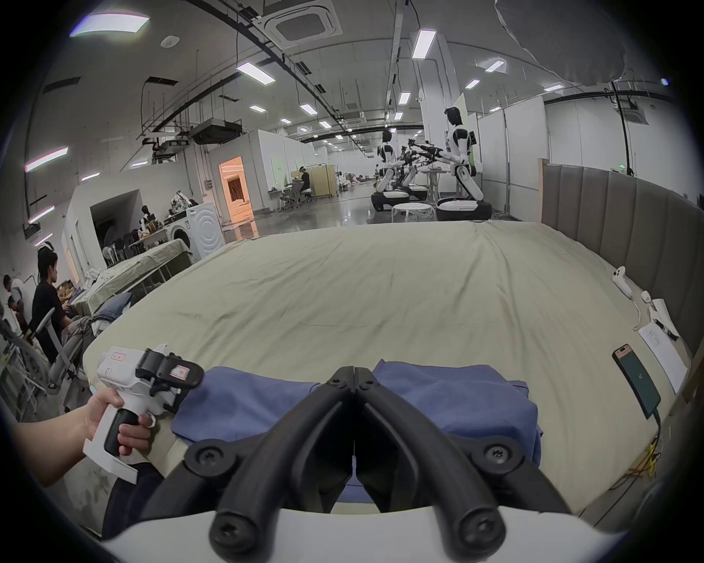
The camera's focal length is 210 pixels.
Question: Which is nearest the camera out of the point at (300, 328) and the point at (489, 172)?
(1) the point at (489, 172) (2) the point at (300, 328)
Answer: (2) the point at (300, 328)

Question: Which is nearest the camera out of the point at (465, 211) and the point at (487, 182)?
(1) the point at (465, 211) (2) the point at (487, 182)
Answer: (1) the point at (465, 211)

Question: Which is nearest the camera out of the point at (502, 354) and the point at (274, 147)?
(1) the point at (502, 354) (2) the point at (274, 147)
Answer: (1) the point at (502, 354)

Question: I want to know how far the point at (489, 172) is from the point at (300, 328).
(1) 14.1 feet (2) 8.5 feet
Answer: (1) 14.1 feet

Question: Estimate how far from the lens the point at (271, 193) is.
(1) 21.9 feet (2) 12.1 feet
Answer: (1) 21.9 feet

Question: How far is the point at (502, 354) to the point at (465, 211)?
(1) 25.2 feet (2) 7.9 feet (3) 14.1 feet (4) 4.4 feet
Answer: (2) 7.9 feet

